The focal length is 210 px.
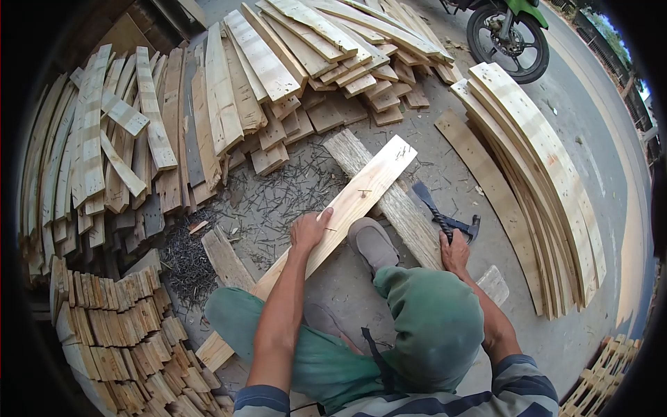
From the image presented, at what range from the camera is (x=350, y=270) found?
0.66 m

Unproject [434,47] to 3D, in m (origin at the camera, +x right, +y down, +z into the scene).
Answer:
(0.354, -0.623, 0.589)

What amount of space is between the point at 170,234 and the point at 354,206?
746 mm

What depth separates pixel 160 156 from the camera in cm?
54.6

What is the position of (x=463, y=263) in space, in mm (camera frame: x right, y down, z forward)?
(334, 151, 511)

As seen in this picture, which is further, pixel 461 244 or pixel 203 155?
pixel 203 155

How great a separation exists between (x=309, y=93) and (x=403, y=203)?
490 millimetres

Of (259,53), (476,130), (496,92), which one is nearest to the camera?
(496,92)

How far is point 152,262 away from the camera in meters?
0.55

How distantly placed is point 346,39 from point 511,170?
71.2cm

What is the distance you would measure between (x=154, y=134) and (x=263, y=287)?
735 millimetres

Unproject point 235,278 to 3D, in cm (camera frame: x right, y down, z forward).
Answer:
(-31.6, 20.2, 55.0)

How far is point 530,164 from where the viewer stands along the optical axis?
18.57 inches

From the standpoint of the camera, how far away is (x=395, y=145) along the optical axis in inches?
23.66

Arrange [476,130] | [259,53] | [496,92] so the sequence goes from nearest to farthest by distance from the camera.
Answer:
[496,92]
[259,53]
[476,130]

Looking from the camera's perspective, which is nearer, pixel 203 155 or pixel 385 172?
pixel 385 172

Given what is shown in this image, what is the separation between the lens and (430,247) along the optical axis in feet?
1.86

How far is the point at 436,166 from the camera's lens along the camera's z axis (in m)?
0.71

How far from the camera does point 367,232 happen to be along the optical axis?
53.8 centimetres

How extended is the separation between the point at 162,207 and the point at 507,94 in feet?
4.11

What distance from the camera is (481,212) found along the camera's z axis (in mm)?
687

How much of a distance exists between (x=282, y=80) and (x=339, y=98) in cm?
25.2

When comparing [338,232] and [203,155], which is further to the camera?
[203,155]
